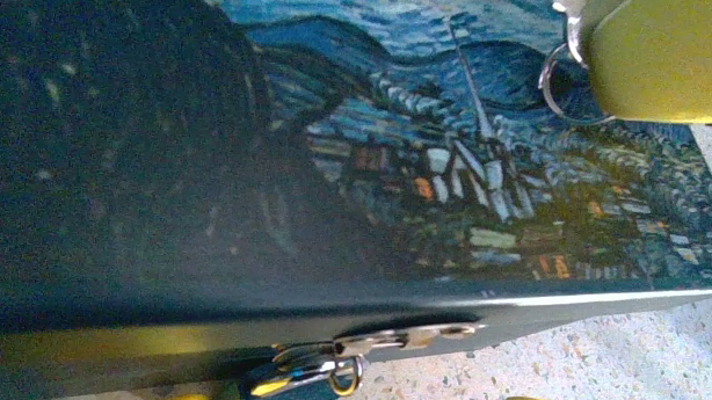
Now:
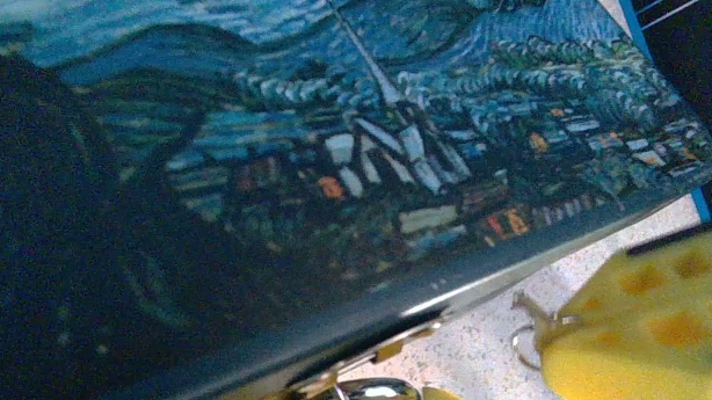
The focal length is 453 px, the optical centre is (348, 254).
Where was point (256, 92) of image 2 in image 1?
moved
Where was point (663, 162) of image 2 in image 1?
moved
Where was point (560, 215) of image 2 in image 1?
moved
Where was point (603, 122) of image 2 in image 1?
moved
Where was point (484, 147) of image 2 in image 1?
moved
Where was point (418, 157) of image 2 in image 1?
moved
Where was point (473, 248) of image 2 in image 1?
moved
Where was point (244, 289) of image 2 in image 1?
moved
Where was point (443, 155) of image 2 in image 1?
moved
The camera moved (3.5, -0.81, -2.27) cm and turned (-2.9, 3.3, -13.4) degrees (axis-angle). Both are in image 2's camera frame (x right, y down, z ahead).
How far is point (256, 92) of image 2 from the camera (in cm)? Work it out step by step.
Same point in image 1: it moved, so can't triangulate
Depth ≈ 5.5 cm
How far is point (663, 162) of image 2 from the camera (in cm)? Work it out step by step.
Same point in image 1: it moved, so can't triangulate
Depth ≈ 8.1 cm
